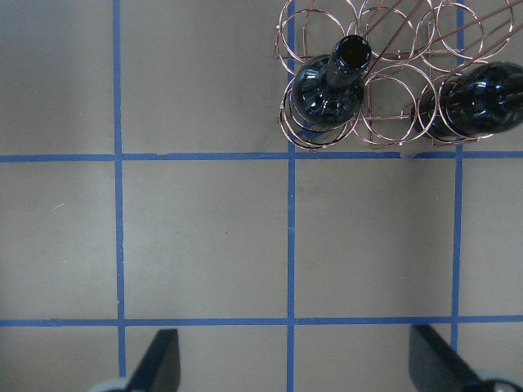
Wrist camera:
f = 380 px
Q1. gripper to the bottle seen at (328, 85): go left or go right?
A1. The answer is right.

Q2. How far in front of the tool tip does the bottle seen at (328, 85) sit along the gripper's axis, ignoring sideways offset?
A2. It's 19.5 cm.

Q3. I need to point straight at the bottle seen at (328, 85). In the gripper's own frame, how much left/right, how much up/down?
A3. It's 4.6 cm to the right and 14.1 cm up in the gripper's frame.

